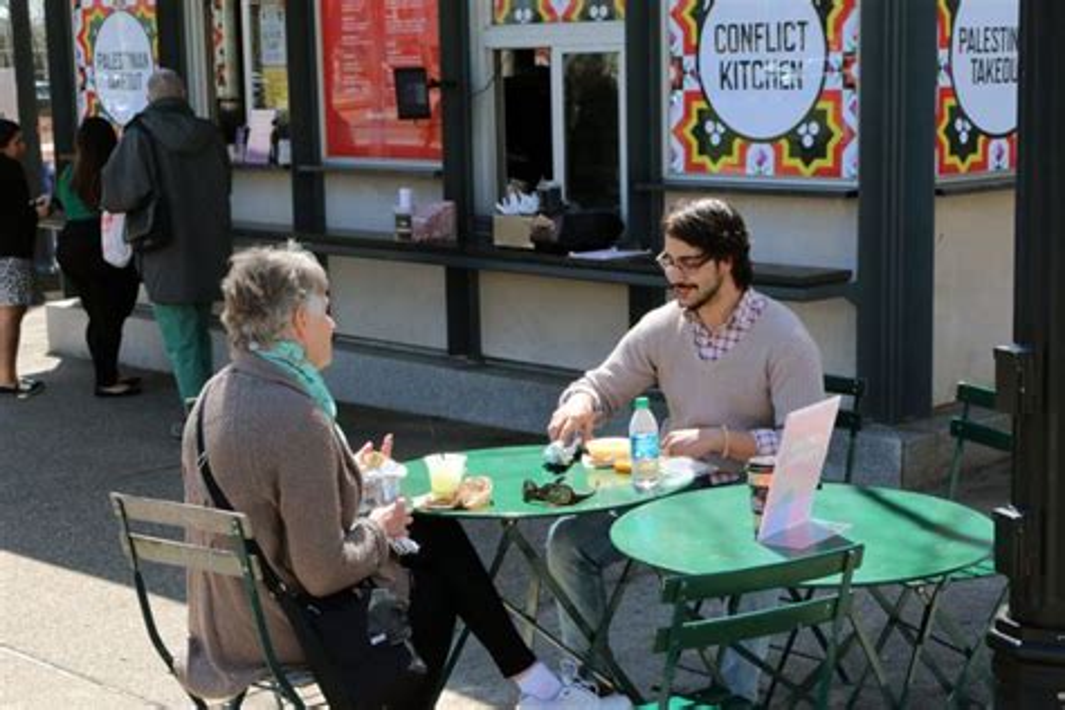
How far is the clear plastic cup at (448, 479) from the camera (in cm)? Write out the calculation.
Opposite edges: (446, 452), (446, 500)
Physical size ~ 12.0 cm
Size in pixels = 500 - 452 = 48 px
Focal length ~ 1760 px
Distance from the camera = focal length * physical size / size in pixels = 1760 * 12.0 / 48 = 440.0 cm
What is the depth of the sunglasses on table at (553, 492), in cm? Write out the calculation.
Opposite edges: (522, 492), (593, 492)
Physical size ~ 18.2 cm
Size in pixels = 593 - 522 = 71 px
Distance from the camera = focal length * physical size / size in pixels = 1760 * 18.2 / 71 = 451.2 cm
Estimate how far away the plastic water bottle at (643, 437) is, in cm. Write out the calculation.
Opposite edges: (641, 395), (648, 490)
Physical size ~ 25.0 cm
Size in pixels = sqrt((648 - 641)**2 + (490 - 395)**2) = 95 px
Distance from the camera = focal length * physical size / size in pixels = 1760 * 25.0 / 95 = 463.2 cm
